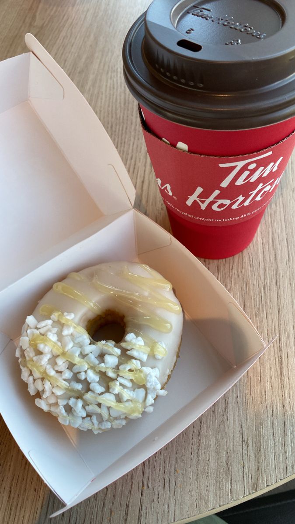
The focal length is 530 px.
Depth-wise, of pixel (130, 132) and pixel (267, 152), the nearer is pixel (267, 152).
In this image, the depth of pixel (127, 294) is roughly 0.282 meters.
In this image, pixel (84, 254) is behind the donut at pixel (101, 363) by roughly 0.042 meters.
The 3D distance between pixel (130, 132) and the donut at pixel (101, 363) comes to 0.185 meters.
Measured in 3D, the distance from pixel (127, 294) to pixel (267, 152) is 0.102 meters.
